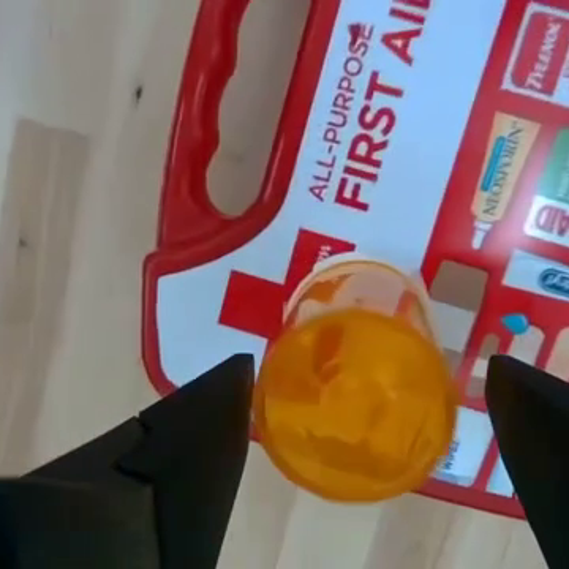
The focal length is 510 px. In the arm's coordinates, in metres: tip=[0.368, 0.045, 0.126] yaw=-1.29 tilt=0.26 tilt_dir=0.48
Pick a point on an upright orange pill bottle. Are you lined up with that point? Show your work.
Upright orange pill bottle: at (354, 400)
Spot straight below the gripper: (372, 374)
Offset right in the image ≈ -0.004 m
Offset up in the image ≈ -0.001 m
Image right, in the arm's axes = (cos(yaw), sin(yaw)) = (cos(-1.29), sin(-1.29)) = (0.277, -0.961)
Image up, in the arm's axes = (-sin(yaw), cos(yaw)) = (0.961, 0.277)
Move = offset right * image right + offset up * image up = -0.004 * (0.277, -0.961) + (-0.001) * (0.961, 0.277) = (-0.002, 0.004) m
New position = tip + move = (0.368, 0.045) + (-0.002, 0.004) = (0.366, 0.049) m
Distance to move = sqrt((-0.002)^2 + 0.004^2) = 0.004 m
Lined up (within 0.02 m)? 0.004 < 0.02, so yes
